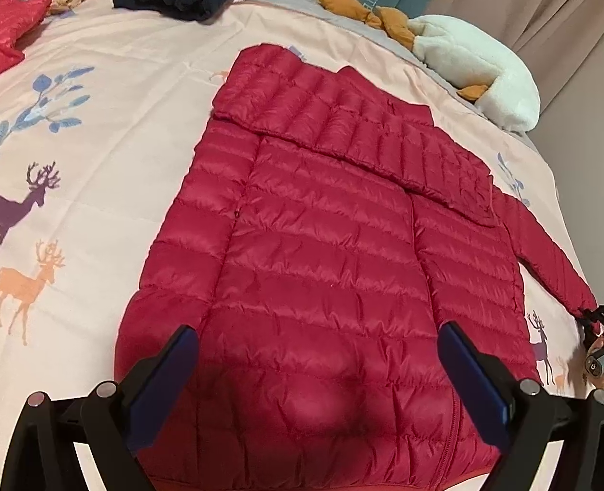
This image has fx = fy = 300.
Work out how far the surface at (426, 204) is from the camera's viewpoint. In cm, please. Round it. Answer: Approx. 31 cm
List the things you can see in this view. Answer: There is a quilted jacket with one sleeve folded over, a deer-print bed sheet, a white plush toy, some dark fabric, a bit of red fabric at the left edge, a curtain and gripper fingers.
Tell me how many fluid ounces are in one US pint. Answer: One US pint is 16 US fluid ounces.
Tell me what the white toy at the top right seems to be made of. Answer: Soft plush fabric
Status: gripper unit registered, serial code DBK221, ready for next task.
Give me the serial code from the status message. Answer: DBK221
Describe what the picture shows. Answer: A red quilted jacket is spread out on a pale bed sheet printed with deer and leafy sprigs, with a plush toy behind it and black gripper fingers in the foreground.
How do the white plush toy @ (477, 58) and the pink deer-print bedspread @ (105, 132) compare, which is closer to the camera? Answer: The pink deer-print bedspread
